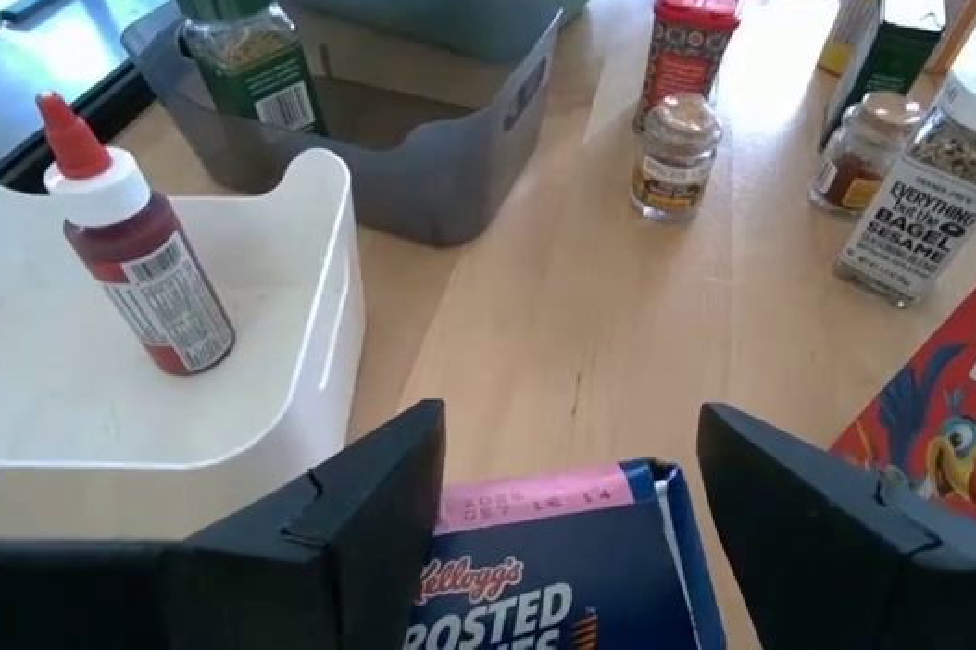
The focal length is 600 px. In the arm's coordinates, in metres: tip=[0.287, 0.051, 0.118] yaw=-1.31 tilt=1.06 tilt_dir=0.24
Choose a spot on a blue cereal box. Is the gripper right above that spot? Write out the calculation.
Blue cereal box: at (565, 569)
Where the gripper would land: (533, 621)
Gap right in the image ≈ -0.001 m
Gap up in the image ≈ -0.024 m, ignoring height (the point only appears above the landing spot because of the viewpoint)
Image right, in the arm's axes = (cos(yaw), sin(yaw)) = (cos(-1.31), sin(-1.31)) = (0.258, -0.966)
Image up, in the arm's axes = (-sin(yaw), cos(yaw)) = (0.966, 0.258)
Move = gap right × image right + gap up × image up = -0.001 × (0.258, -0.966) + (-0.024) × (0.966, 0.258) = (-0.023, -0.005) m
Target = tip + move = (0.287, 0.051) + (-0.023, -0.005) = (0.264, 0.046) m
Distance to move = √((-0.023)² + (-0.005)²) = 0.024 m
Lined up (within 0.02 m)? 0.024 ≥ 0.02, so no
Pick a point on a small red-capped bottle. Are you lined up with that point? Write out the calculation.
Small red-capped bottle: at (125, 232)
Where the gripper would land: (533, 621)
Gap right in the image ≈ -0.143 m
Gap up in the image ≈ 0.100 m
Image right, in the arm's axes = (cos(yaw), sin(yaw)) = (cos(-1.31), sin(-1.31)) = (0.258, -0.966)
Image up, in the arm's axes = (-sin(yaw), cos(yaw)) = (0.966, 0.258)
Move = gap right × image right + gap up × image up = -0.143 × (0.258, -0.966) + 0.100 × (0.966, 0.258) = (0.060, 0.164) m
Target = tip + move = (0.287, 0.051) + (0.060, 0.164) = (0.347, 0.215) m
Distance to move = √(0.060² + 0.164²) = 0.175 m
Lined up (within 0.02 m)? 0.175 ≥ 0.02, so no
